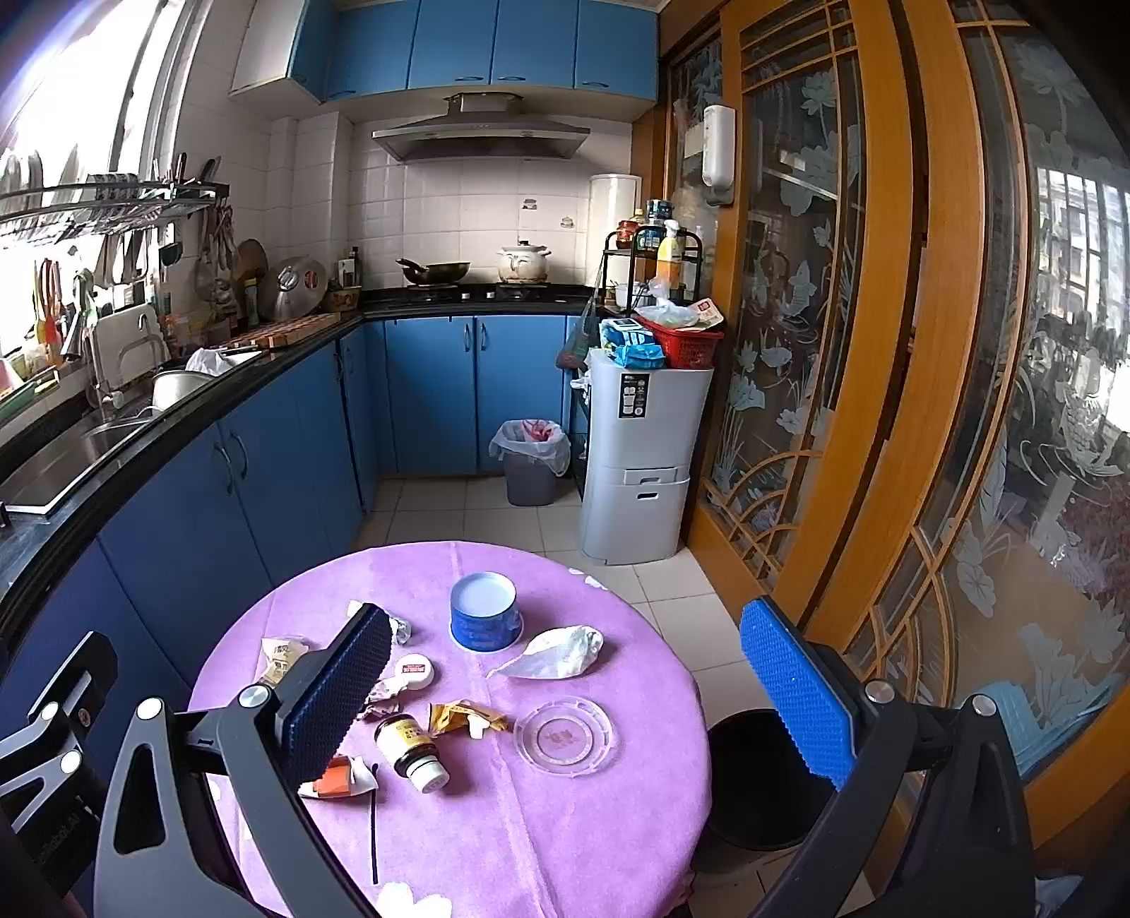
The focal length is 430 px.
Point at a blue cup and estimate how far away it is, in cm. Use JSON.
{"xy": [484, 600], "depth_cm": 43.2}
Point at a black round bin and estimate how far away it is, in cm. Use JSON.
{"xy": [767, 804], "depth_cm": 50.7}
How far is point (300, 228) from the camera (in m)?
1.462
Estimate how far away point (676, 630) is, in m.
1.212
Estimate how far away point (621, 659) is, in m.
0.428
